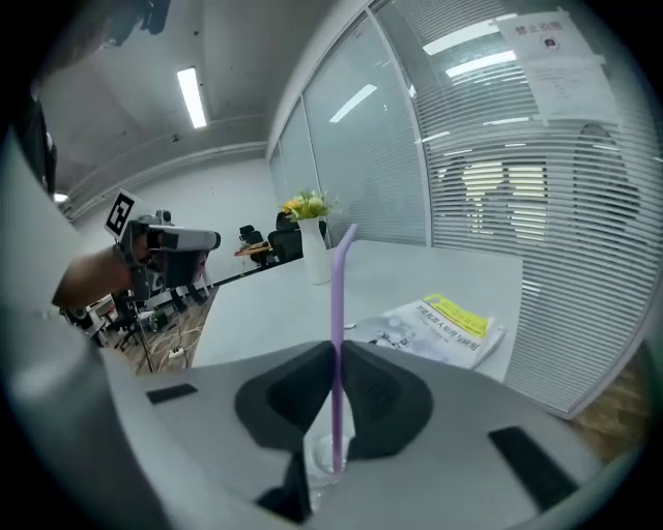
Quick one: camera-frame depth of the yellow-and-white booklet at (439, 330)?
24 cm.
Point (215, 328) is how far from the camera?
38 cm.
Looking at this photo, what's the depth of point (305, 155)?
157 cm.
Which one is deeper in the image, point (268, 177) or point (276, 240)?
Point (268, 177).
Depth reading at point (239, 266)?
340 cm.
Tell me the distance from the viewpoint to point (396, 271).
54 cm.
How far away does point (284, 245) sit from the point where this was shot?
131 cm.
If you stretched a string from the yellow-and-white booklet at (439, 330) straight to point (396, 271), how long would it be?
31 cm.
